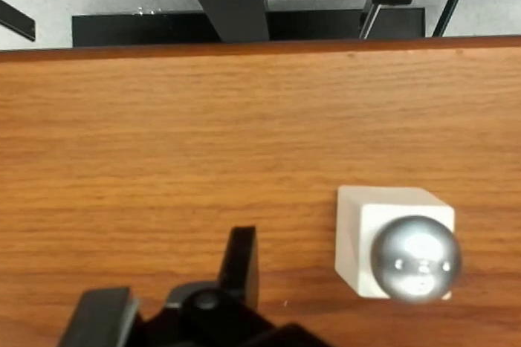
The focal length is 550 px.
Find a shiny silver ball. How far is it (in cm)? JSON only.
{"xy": [414, 253], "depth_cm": 17.3}
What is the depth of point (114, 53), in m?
0.228
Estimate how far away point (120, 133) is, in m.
0.227
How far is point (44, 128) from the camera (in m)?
0.226
